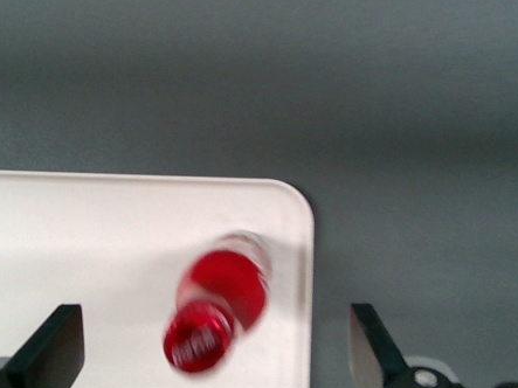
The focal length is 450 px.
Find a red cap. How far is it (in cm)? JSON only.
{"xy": [199, 335], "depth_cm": 18.5}
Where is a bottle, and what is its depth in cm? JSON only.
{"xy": [222, 291], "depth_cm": 22.2}
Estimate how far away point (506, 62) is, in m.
0.35
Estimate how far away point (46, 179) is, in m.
0.37
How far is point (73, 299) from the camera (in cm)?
36.3
